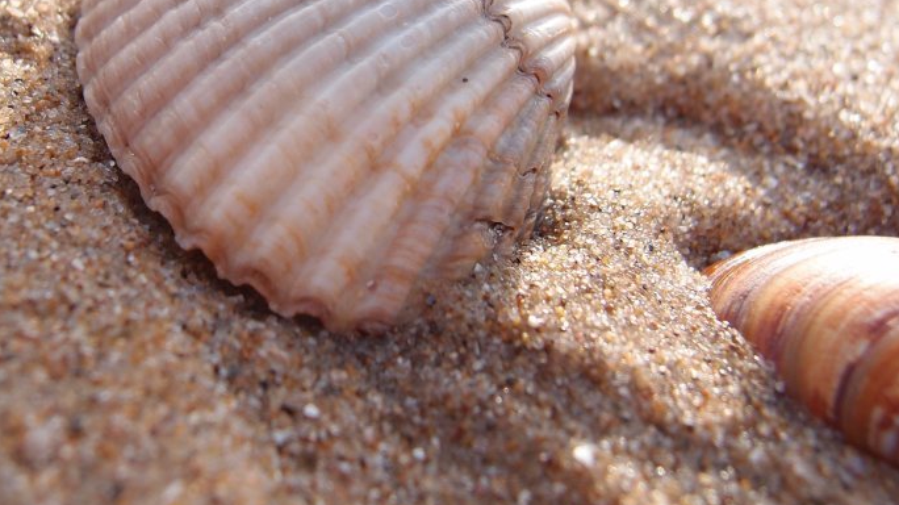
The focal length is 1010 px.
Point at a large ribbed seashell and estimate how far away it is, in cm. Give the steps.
Pixel: (331, 91)
Opposite edges: (76, 48), (557, 128)
Size in pixels = √((557 − 76)² + (128 − 48)²) = 488 px
Actual size ≈ 3.3 cm
Depth = focal length × actual size / size in pixels = 1010 × 3.3 / 488 = 6.8 cm
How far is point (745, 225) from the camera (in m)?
0.078
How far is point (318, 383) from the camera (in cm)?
6.3
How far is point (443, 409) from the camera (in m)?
0.063
